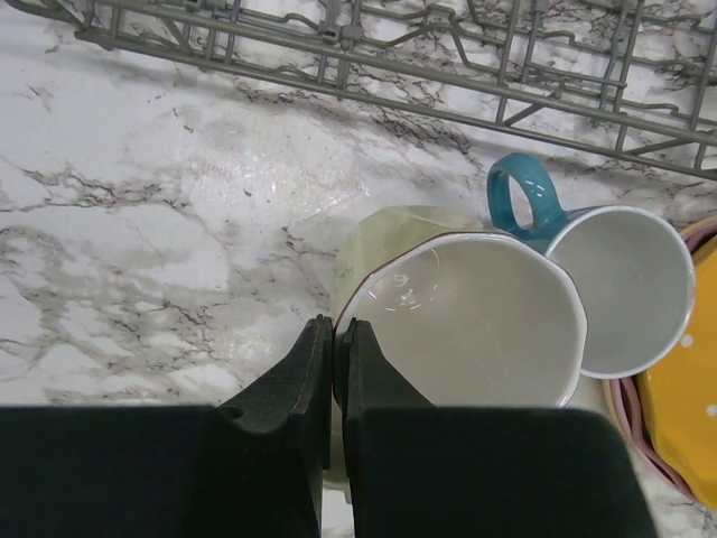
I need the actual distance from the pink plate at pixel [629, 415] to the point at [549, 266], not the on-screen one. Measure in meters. 0.204 meters.
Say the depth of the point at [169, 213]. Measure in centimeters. 28.2 centimeters.
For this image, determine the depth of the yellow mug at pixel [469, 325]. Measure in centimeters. 19.2 centimeters.
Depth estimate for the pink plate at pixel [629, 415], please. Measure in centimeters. 27.7 centimeters.
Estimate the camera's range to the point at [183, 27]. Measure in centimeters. 27.0 centimeters.
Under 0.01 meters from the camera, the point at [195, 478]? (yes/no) No.
